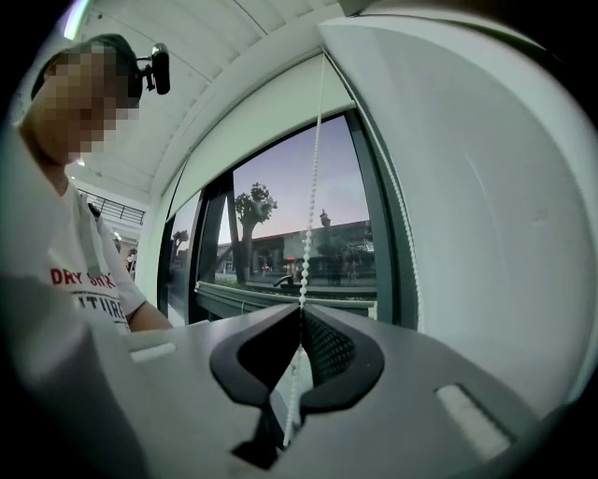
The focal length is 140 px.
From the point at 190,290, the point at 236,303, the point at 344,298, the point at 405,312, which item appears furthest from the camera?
the point at 190,290

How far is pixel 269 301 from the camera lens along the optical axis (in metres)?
0.372

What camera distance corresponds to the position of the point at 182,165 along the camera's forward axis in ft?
4.694

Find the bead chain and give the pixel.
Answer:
(314, 184)

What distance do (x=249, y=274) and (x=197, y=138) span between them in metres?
1.706

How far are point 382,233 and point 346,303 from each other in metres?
0.166

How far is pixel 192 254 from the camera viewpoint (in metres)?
0.613

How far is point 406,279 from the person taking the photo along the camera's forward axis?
0.206 meters

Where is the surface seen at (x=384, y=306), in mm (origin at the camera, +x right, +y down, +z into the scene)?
(159, 135, 234)

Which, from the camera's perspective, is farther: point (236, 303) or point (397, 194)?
point (236, 303)

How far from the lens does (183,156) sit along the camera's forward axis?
1.359 m

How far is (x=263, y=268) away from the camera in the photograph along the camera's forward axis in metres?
0.441

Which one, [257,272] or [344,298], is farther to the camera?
[257,272]

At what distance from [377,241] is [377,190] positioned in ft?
0.375

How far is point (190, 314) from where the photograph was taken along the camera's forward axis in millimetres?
554

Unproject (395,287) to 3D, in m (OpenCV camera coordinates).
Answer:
(0.180, 0.098, 0.233)

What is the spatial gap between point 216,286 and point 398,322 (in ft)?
2.019

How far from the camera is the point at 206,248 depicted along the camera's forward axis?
0.629 meters
